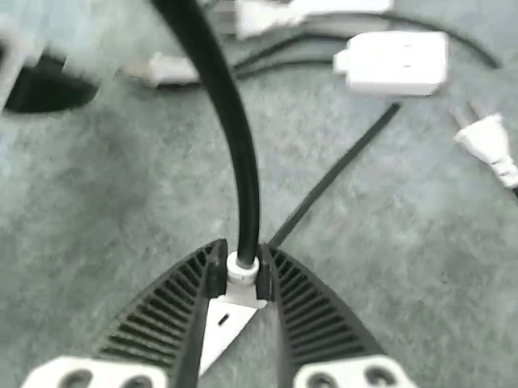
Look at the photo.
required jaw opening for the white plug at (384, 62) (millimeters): 34
